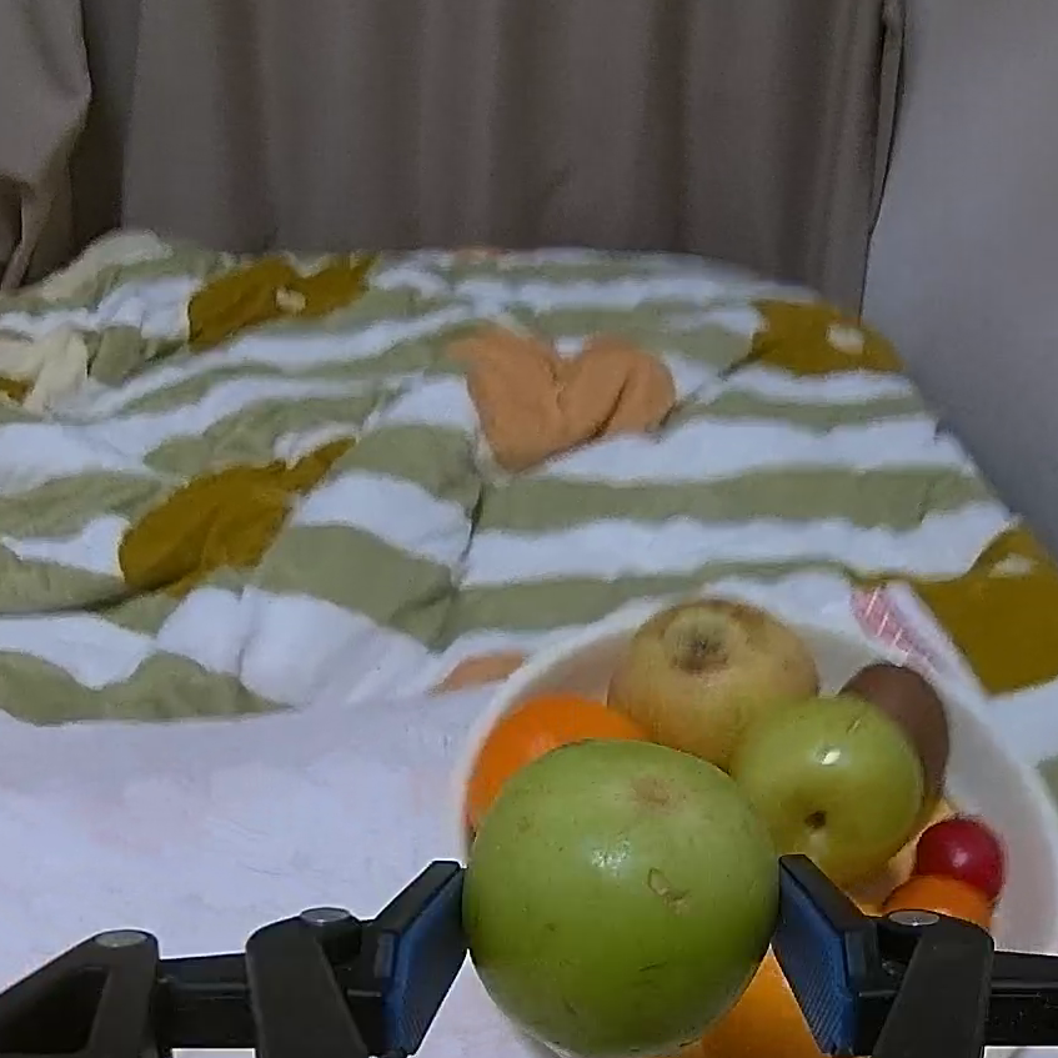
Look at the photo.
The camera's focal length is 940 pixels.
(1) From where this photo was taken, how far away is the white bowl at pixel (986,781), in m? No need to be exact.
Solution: 0.32 m
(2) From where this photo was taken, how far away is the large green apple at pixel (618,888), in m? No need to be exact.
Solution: 0.12 m
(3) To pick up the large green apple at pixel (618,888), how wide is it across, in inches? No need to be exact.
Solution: 2 in
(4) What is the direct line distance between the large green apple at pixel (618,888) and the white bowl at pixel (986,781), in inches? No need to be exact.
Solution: 9 in
